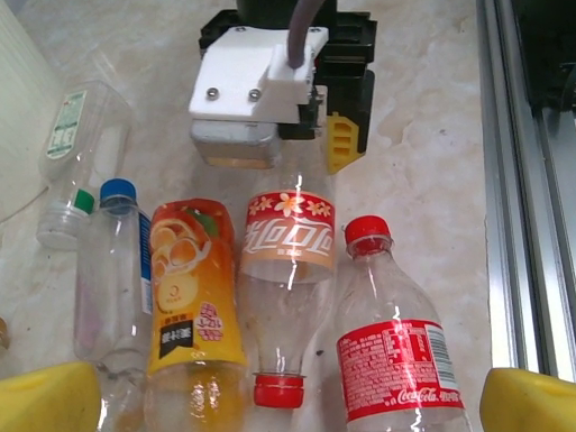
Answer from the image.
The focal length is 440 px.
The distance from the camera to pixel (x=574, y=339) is 263 millimeters.
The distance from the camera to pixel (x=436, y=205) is 338 millimeters.
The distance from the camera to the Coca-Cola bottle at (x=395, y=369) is 218 millimeters.
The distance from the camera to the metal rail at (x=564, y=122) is 354 millimeters.
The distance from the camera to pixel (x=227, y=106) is 197 millimeters.
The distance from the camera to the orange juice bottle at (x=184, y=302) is 271 millimeters.
